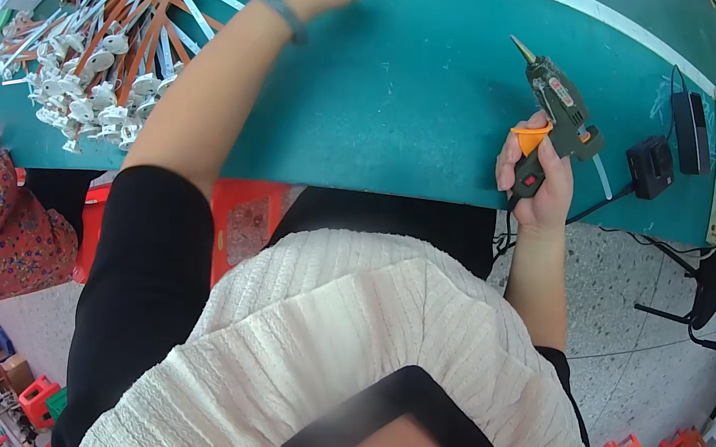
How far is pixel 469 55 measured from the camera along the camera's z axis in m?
0.311

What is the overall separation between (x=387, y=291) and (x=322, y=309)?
0.191ft

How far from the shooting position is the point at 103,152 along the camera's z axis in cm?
37.0

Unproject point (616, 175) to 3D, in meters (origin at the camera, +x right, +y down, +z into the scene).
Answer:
(0.340, -0.060, 0.301)

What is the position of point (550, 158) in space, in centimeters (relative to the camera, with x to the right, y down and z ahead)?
(17.3, -5.7, 23.8)

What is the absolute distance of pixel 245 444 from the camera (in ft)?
0.377

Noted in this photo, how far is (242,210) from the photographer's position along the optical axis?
1115mm

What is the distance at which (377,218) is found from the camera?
0.525m

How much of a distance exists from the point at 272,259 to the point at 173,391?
11.5cm

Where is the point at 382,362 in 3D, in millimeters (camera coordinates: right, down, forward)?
(17, 89, 187)

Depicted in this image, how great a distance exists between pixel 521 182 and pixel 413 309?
170 mm

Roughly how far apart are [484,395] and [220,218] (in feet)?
2.162

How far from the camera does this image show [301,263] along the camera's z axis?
214 millimetres

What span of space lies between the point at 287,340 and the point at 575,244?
48.40 inches

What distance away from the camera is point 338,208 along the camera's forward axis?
0.526 metres

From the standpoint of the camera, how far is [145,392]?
0.347 ft

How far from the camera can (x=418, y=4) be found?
30.4 cm

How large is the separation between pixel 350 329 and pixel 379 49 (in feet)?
0.983
